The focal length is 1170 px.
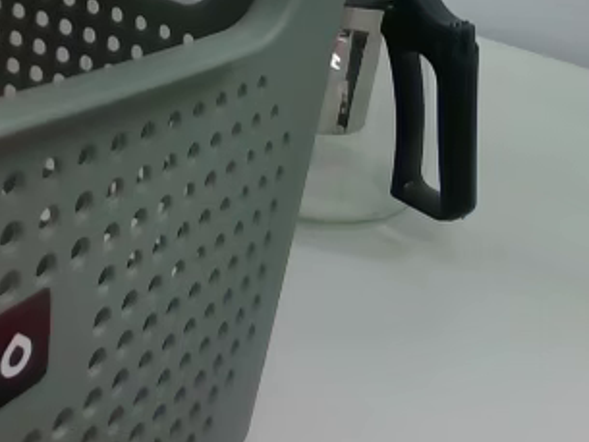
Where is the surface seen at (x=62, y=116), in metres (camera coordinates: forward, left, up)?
(0.209, 0.041, 0.018)

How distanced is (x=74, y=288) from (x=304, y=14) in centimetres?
9.5

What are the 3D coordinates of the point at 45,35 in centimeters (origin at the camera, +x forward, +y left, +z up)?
(41.8, 8.7, 6.5)

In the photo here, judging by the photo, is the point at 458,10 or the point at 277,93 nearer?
the point at 277,93

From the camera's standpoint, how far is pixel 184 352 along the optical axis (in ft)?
1.00

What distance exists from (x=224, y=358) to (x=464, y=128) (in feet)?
0.77

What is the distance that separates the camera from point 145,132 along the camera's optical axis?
0.824ft

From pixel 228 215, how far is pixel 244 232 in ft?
0.05

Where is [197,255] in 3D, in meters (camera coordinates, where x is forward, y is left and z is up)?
(0.296, 0.024, -0.009)

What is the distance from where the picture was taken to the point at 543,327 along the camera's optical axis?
1.673 feet

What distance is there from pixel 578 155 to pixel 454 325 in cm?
26.8

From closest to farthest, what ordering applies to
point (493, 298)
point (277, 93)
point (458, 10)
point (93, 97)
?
point (93, 97) → point (277, 93) → point (493, 298) → point (458, 10)

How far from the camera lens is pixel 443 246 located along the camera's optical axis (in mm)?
571

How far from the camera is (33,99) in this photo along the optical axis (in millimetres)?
210

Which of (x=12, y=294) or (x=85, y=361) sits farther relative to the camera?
(x=85, y=361)

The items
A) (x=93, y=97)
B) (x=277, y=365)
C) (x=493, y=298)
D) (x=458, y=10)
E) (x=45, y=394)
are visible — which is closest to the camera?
(x=93, y=97)

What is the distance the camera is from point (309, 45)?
31.1 centimetres

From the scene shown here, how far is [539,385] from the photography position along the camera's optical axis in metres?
0.47

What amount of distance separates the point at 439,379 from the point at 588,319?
0.335 ft

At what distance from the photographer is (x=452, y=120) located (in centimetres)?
52.9

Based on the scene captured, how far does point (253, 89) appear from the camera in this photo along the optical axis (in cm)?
28.7

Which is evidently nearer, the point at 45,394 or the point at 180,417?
the point at 45,394

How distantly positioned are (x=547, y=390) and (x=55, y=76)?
0.730 ft
